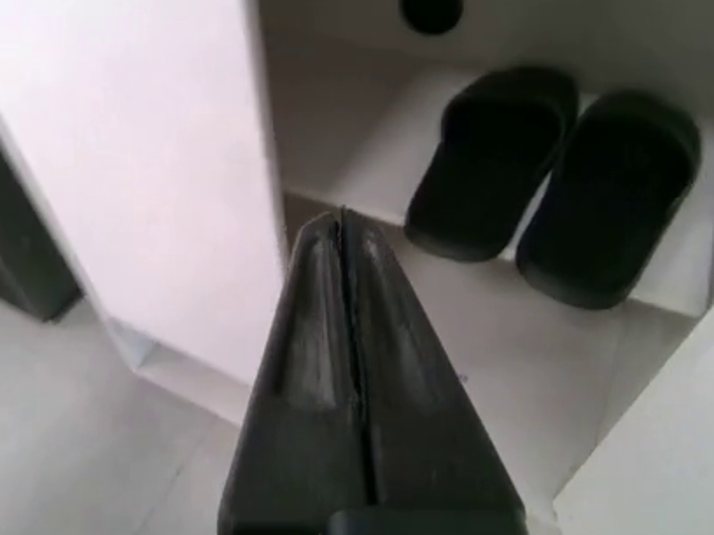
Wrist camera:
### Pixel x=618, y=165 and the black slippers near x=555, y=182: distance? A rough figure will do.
4 cm

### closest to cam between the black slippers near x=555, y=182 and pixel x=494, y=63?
The black slippers near x=555, y=182

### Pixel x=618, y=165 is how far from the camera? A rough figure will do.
43 cm

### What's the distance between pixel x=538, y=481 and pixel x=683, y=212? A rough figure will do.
29 cm

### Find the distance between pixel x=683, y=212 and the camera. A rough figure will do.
41 cm

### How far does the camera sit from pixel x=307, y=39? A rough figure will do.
60 cm

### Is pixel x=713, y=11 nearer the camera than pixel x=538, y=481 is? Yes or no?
Yes

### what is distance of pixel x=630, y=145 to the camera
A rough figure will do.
43 cm

